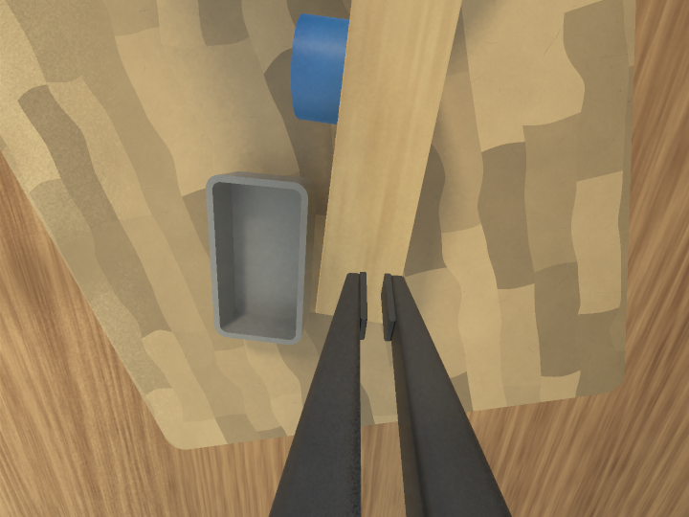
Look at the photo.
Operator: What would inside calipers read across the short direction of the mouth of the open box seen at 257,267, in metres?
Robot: 0.058
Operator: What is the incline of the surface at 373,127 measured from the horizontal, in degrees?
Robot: 0
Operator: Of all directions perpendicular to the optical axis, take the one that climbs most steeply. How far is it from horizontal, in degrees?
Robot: 20
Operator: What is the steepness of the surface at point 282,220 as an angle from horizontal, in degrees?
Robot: 0
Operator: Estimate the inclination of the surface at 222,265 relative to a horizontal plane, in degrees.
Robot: 90
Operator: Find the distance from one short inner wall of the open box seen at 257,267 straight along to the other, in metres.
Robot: 0.113
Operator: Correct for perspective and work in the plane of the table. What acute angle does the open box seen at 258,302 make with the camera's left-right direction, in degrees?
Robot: 85
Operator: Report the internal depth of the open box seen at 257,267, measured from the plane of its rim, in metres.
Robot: 0.029
